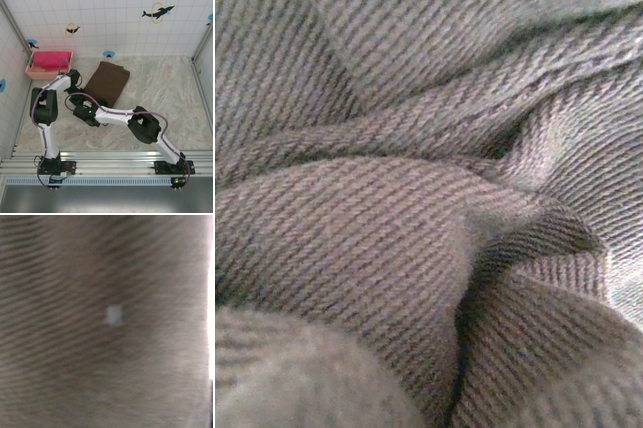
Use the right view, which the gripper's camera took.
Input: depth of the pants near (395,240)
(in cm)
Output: ~7.0 centimeters
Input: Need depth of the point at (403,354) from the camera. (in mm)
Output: ~72 millimeters
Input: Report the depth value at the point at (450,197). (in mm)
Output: ~74 millimeters
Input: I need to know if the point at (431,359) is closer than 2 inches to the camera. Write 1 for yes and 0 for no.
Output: 0
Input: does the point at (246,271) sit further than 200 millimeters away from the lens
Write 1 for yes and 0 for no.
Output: 0
